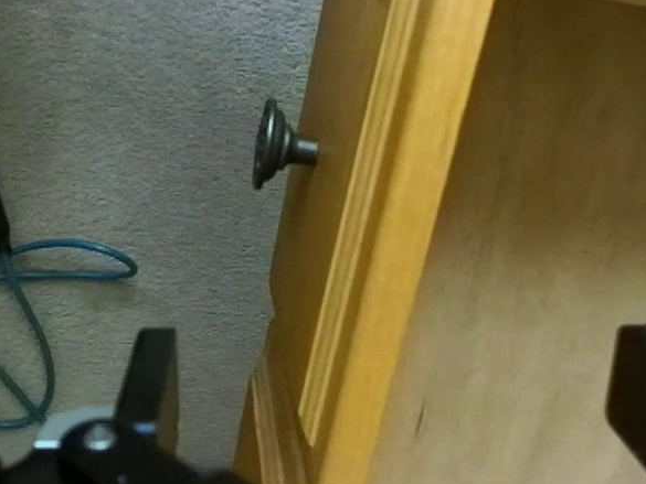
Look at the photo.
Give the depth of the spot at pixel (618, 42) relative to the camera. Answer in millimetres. 327 millimetres
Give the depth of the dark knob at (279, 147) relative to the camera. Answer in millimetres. 269 millimetres
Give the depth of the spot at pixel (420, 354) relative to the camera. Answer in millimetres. 362 millimetres
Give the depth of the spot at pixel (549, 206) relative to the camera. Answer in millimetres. 348 millimetres
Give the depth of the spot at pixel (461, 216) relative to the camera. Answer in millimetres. 342 millimetres
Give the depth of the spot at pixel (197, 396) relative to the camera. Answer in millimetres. 997 millimetres
